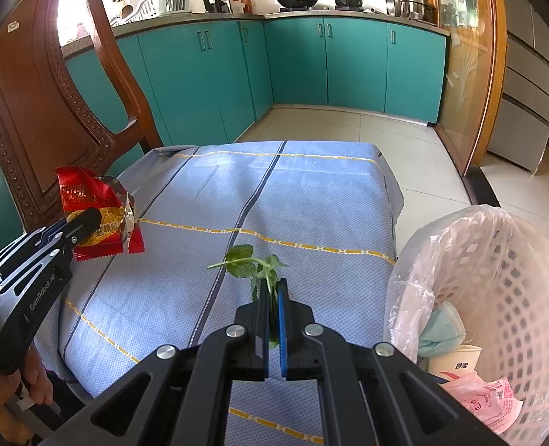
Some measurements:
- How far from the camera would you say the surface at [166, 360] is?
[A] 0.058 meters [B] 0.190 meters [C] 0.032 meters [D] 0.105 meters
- A
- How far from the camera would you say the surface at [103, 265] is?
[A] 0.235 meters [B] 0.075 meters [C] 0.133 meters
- A
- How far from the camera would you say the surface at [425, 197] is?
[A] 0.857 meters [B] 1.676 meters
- A
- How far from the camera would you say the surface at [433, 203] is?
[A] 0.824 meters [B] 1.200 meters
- A
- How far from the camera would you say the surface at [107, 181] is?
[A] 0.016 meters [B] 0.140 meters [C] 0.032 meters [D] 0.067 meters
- B
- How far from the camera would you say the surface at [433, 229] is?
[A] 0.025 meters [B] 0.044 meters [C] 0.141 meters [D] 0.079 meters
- C
